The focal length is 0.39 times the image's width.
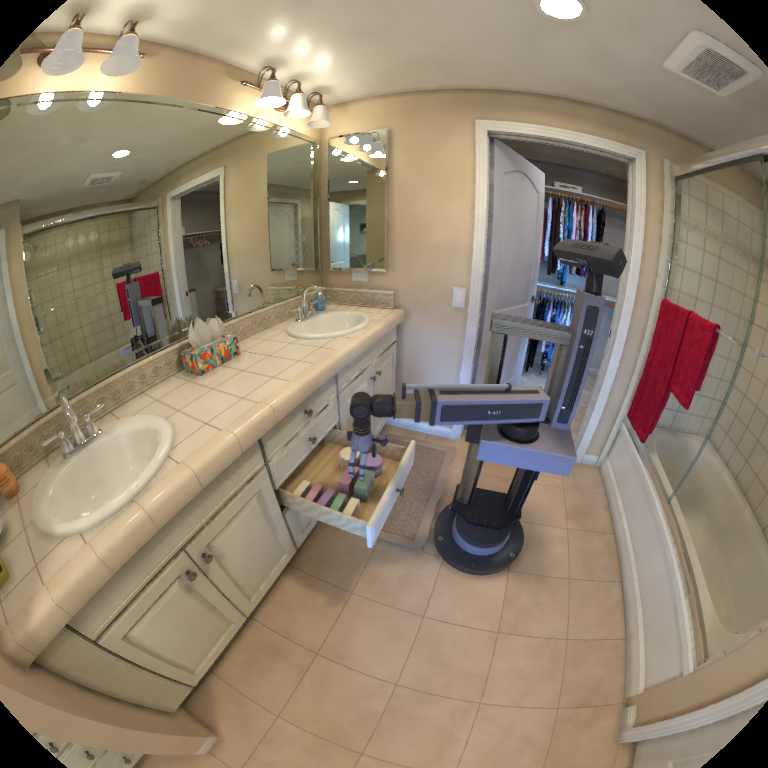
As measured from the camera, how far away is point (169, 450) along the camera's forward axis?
2.006ft

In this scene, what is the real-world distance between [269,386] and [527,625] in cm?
143.2

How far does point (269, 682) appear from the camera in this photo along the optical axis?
0.68 meters

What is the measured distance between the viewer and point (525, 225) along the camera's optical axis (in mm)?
1780

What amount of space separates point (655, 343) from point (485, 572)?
4.950 feet

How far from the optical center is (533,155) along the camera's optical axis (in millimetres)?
2236

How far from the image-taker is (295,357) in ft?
3.76

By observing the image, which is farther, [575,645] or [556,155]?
[556,155]

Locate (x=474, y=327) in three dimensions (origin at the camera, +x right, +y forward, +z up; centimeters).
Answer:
(54.1, 171.6, 33.8)

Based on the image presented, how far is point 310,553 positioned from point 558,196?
3.85 meters

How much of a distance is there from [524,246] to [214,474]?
2.25 m

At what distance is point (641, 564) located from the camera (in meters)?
0.88

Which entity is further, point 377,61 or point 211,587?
point 377,61

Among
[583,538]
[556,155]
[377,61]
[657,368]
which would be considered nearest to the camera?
[377,61]

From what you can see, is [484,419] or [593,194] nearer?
[484,419]

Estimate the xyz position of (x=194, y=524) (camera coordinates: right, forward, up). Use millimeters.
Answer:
(-492, 611, -365)

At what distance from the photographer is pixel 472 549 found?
3.996 ft

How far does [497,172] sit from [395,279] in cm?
93.9

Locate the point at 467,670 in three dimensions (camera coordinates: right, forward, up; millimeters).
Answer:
(324, 752, -1111)

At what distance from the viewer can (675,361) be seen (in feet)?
3.17

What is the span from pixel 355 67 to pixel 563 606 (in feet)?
9.17

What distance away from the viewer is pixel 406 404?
0.89 metres

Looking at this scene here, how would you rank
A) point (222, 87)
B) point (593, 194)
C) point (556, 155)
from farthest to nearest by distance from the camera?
point (593, 194) → point (556, 155) → point (222, 87)
